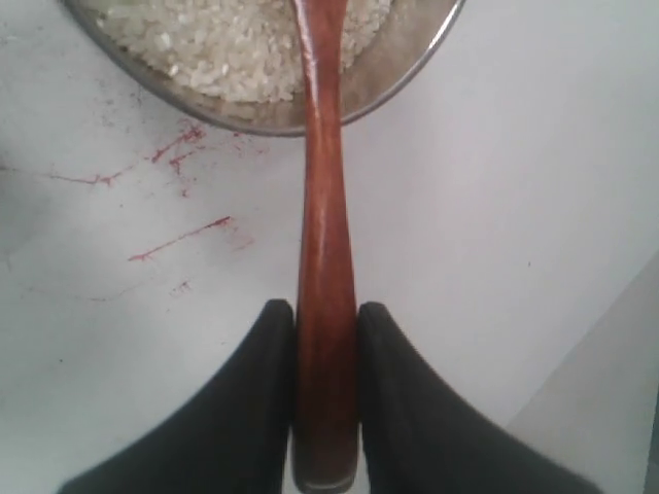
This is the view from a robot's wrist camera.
how far is the spot at pixel <478, 342> from the spot at pixel <528, 57> in real life
approx. 20.2 cm
At what distance from the camera does the spot at pixel <440, 235> appear?
approx. 31.4 cm
Camera-to-spot at pixel <93, 294> range?
approx. 19.5 cm
From the camera's viewpoint, is the spot at pixel <195, 66> closer in than the spot at pixel <478, 342>?
yep
What's the length of the vector from the spot at pixel <217, 415> to the spot at pixel <436, 117>?
approx. 23.6 cm
How far into the scene is the spot at pixel <528, 57>, counting from the camera?
approx. 31.1 cm
Need the farther of the spot at pixel <217, 415> and the spot at pixel <436, 117> from the camera.
the spot at pixel <436, 117>
Estimate, in the real 3D scene, the distance from the spot at pixel <93, 294> to the spot at pixel <440, 235>.
approx. 19.9 cm
